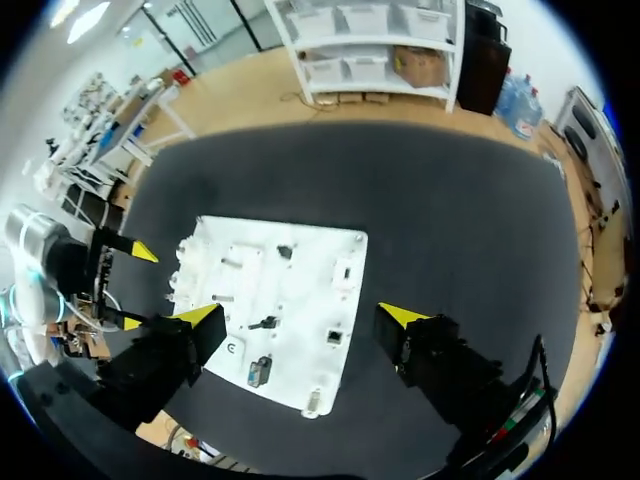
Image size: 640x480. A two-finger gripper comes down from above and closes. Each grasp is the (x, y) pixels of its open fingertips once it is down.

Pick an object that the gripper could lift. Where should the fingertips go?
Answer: [[320, 334], [354, 336]]

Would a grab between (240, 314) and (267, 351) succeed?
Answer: No

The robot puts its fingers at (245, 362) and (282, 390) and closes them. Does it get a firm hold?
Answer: Yes

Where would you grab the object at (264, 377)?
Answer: [[264, 346], [266, 393]]

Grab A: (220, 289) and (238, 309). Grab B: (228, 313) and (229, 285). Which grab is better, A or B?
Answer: B

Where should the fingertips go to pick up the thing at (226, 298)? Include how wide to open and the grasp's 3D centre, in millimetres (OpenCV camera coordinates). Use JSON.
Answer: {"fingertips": [[228, 310], [229, 289]], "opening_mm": 31, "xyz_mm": [-116, 95, 283]}

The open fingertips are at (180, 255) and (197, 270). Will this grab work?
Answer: Yes

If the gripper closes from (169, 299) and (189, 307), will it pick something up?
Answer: No

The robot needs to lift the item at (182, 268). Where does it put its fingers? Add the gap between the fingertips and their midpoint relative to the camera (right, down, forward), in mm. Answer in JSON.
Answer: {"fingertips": [[175, 270], [196, 275]], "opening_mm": 58, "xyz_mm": [-210, 65, 313]}

